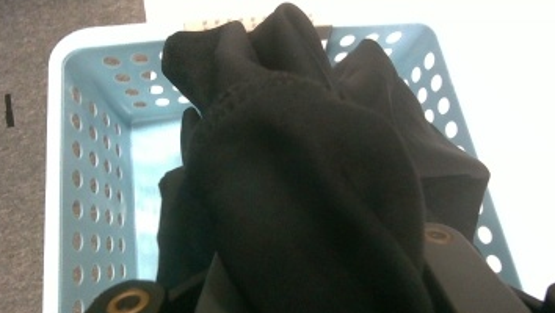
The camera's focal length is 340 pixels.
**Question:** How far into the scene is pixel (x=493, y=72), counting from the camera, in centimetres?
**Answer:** 28.8 centimetres

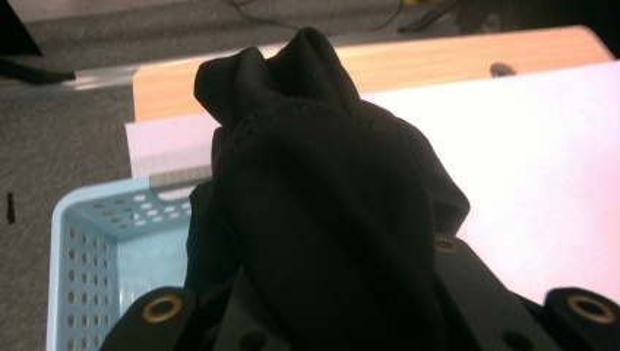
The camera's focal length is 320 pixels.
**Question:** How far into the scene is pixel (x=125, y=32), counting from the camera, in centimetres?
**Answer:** 123.2 centimetres

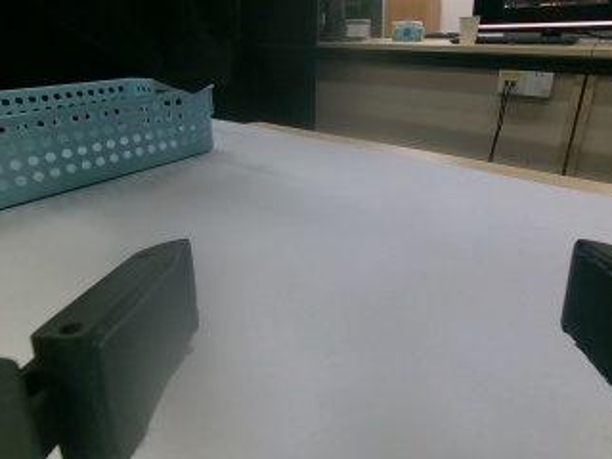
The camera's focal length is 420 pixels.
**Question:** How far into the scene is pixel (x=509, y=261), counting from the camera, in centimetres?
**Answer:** 28.5 centimetres

